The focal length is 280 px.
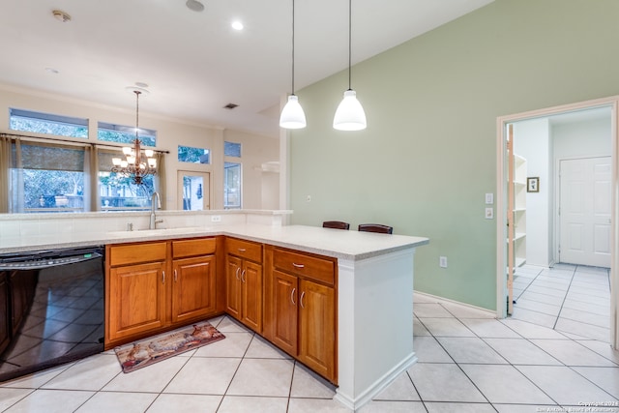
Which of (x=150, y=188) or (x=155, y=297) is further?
(x=150, y=188)

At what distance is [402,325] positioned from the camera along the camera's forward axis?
194 cm

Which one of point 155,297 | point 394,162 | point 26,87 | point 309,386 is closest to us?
point 309,386

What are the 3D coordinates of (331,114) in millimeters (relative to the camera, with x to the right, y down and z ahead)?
(338, -1429, 4395)

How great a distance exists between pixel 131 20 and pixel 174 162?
4072 mm

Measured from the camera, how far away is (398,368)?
74.7 inches

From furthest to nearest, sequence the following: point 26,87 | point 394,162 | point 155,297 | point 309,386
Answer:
point 26,87, point 394,162, point 155,297, point 309,386

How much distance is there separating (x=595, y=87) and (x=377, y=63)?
7.39 ft

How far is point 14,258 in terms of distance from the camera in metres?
1.79

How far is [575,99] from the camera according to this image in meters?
2.34

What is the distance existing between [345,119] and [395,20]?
1.84 meters

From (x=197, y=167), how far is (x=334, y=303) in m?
6.47

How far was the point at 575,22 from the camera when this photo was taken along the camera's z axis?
7.71ft

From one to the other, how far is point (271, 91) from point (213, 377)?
15.0ft

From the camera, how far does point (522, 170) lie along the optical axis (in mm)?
4859

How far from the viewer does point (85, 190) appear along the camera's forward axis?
5.54 metres

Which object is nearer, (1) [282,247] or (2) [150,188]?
(1) [282,247]

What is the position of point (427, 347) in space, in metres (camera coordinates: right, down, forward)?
(0.93, 1.11, 2.23)

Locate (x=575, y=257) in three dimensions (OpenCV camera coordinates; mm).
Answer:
(4820, 927, 5113)

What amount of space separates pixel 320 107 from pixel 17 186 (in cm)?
537

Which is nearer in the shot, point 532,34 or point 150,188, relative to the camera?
point 532,34

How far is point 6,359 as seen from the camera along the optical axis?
5.90 ft

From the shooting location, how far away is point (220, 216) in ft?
10.8
